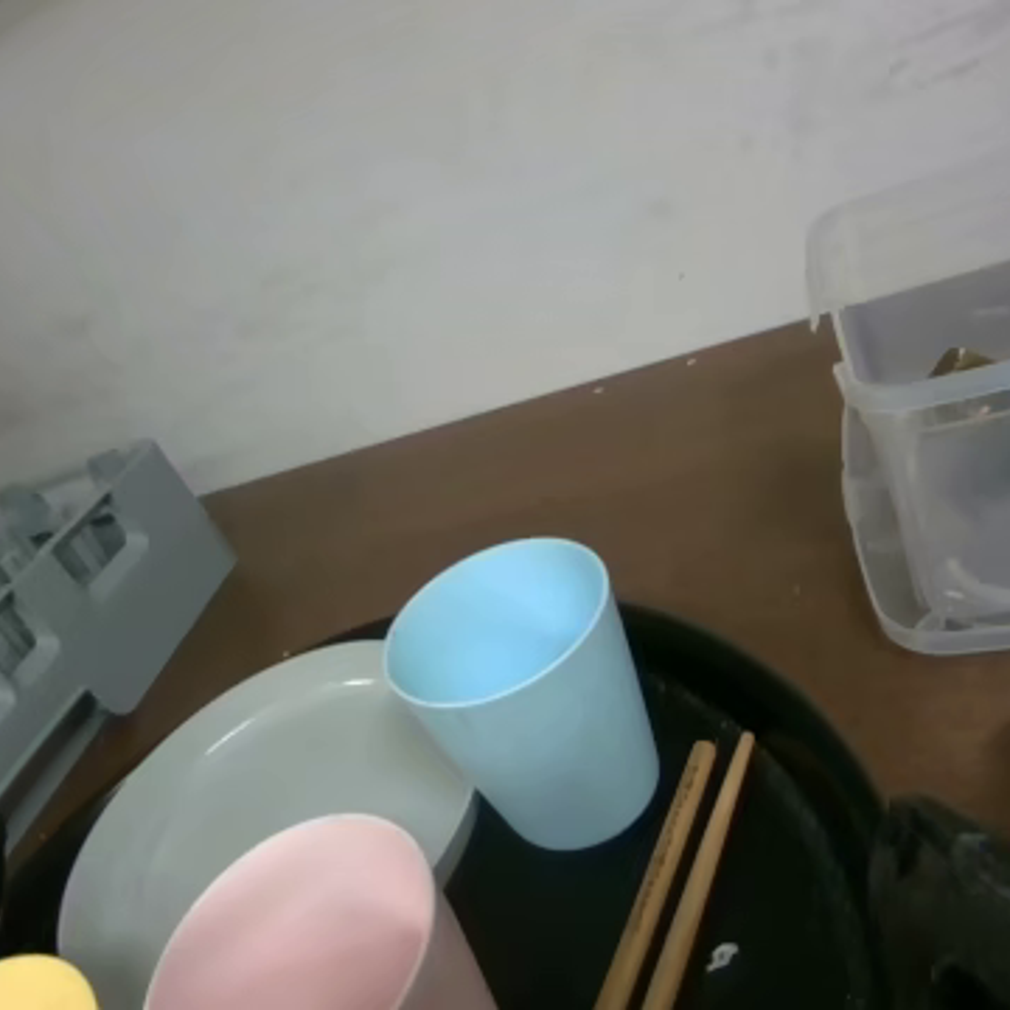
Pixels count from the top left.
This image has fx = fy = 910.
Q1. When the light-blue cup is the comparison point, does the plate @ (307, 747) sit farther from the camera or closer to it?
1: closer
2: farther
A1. 2

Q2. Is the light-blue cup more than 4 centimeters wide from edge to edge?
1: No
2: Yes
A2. 2

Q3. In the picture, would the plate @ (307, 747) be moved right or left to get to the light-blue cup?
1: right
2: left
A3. 1

